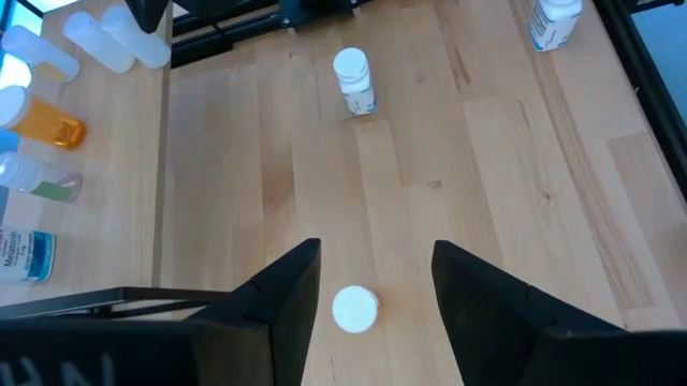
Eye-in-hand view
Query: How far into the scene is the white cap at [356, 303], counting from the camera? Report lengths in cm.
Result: The white cap at [356, 303] sits about 34.4 centimetres away.
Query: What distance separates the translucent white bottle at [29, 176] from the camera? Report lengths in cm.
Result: That's 32.3 centimetres.
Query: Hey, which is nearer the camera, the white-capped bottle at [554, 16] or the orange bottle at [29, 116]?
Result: The orange bottle is in front.
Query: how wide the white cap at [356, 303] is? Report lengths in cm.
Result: About 4.4 centimetres.
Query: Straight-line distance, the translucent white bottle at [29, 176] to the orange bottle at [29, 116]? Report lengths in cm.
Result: Roughly 6.2 centimetres in a straight line.
